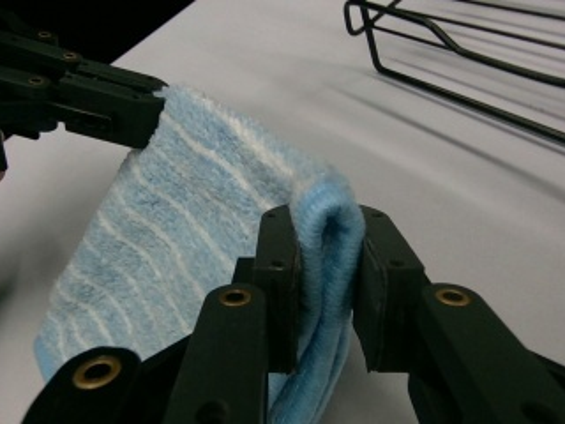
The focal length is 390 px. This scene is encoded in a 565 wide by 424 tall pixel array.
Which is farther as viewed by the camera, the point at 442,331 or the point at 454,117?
the point at 454,117

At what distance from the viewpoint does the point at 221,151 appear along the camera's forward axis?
14.2cm

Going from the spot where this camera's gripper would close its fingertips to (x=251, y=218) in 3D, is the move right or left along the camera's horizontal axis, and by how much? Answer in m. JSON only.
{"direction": "left", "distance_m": 0.021}

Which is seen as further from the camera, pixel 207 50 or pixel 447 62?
pixel 207 50

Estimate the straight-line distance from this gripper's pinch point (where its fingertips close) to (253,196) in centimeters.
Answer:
2.8

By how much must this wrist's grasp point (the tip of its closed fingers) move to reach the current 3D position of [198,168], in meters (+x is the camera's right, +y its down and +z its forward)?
(-0.043, -0.023, 0.038)

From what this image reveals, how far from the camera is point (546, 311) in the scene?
0.456 ft

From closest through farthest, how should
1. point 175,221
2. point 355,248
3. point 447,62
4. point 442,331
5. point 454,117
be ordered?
point 442,331 → point 355,248 → point 175,221 → point 454,117 → point 447,62

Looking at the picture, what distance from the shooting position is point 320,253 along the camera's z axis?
0.296 feet

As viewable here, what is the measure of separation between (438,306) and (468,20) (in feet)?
0.81

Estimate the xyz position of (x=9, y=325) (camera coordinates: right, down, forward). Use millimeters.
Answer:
(-169, 71, 239)

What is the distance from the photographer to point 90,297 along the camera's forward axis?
176 mm

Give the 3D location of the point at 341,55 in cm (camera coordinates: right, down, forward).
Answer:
(4.3, -11.3, 27.6)

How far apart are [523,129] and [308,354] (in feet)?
0.54

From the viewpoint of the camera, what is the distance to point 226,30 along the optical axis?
1.200ft

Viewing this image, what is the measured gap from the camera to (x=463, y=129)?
20.0cm

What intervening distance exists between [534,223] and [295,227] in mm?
123

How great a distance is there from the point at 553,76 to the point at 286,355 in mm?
208

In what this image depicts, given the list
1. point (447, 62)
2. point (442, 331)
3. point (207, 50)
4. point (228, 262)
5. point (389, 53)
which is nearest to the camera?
point (442, 331)

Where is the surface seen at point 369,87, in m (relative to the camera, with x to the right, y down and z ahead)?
(0.056, -0.080, 0.245)

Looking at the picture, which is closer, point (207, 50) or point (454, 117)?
point (454, 117)

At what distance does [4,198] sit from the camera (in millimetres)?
330

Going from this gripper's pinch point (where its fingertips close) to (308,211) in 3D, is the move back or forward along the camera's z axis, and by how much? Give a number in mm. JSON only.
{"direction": "back", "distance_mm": 24}

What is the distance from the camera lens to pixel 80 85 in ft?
0.49

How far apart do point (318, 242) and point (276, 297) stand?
0.02 m

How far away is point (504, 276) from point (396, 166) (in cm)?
7.6

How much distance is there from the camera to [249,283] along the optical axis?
0.08 meters
